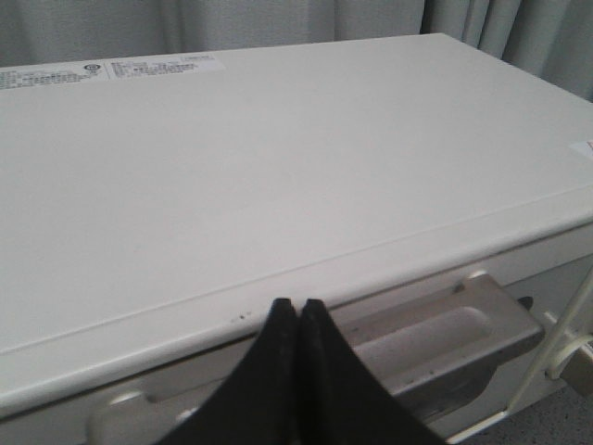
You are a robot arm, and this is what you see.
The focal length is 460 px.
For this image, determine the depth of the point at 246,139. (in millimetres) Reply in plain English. 207 millimeters, roughly.
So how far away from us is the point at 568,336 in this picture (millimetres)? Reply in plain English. Its depth is about 233 millimeters.
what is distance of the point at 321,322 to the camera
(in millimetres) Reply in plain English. Depth: 97 millimeters.
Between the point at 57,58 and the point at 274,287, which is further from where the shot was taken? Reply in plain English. The point at 57,58, it's more distant.
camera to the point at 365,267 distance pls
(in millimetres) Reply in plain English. About 136 millimeters.
